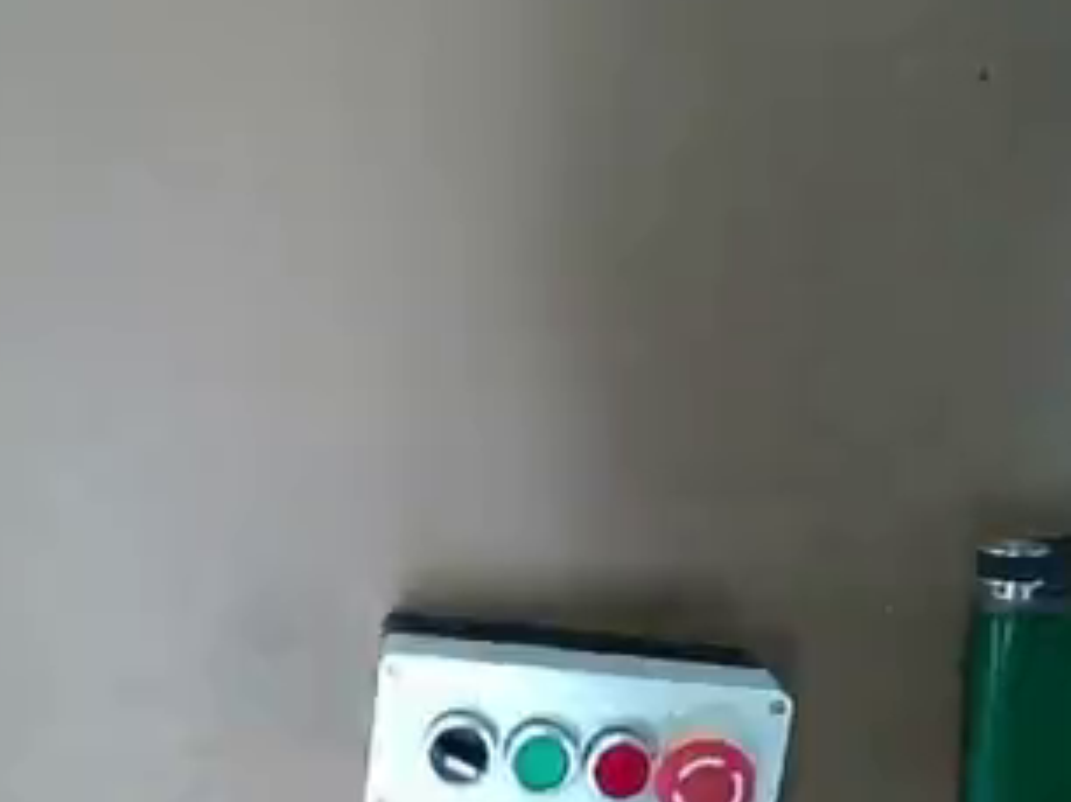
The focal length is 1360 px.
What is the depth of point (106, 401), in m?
0.59
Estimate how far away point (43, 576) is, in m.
0.61
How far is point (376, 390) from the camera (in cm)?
59.1
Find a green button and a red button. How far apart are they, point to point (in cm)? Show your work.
Green button: at (544, 758), depth: about 54.8 cm
Red button: at (708, 782), depth: about 54.2 cm
Gap across the image: about 6.6 cm
Depth gap = 54.8 - 54.2 = 0.6 cm
Straight-line distance = sqrt(gap across the image^2 + depth gap^2) = sqrt(6.6^2 + 0.6^2) = 6.6 cm
